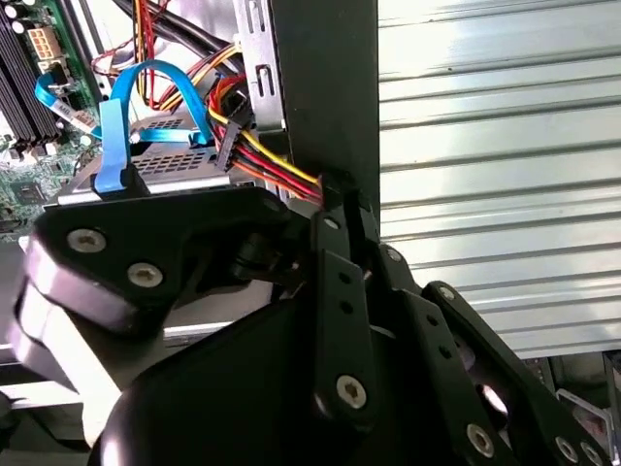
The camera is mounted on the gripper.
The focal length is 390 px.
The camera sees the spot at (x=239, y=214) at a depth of 102 millimeters.
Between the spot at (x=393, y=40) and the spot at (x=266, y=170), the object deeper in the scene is the spot at (x=393, y=40).
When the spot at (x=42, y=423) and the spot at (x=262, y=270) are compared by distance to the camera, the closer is the spot at (x=262, y=270).
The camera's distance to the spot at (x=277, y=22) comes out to 130 millimeters.
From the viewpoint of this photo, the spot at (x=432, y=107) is 323 millimeters away.
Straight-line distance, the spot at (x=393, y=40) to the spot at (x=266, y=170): 199 millimeters.
